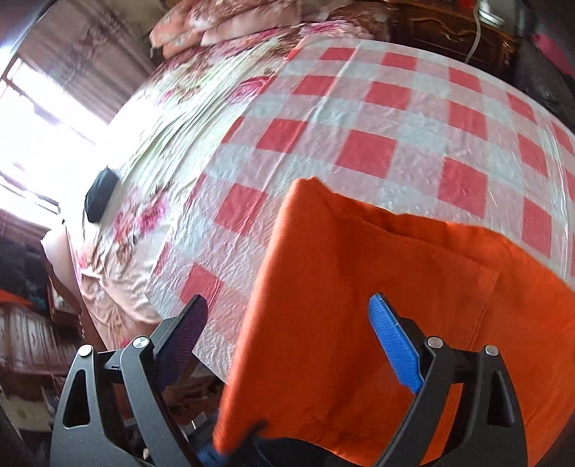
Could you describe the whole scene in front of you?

My gripper's dark fingers, one with a blue patch, are over a rumpled orange cloth. It lies on a red-and-white checked surface, with pink-flowered white fabric beside it. The edges of the view show a bright area at the left and darker clutter around the top corners.

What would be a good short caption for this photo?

Gripper above rumpled orange fabric

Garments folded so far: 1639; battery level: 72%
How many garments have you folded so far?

1639 garments

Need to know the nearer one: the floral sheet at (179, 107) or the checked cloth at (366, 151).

I'd say the checked cloth.

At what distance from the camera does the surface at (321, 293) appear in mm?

It's about 158 mm away.

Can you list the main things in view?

Orange cloth, checked cloth, floral fabric, gripper fingers

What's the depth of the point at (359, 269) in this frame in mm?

It's about 180 mm away.

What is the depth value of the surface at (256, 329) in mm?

Around 119 mm.

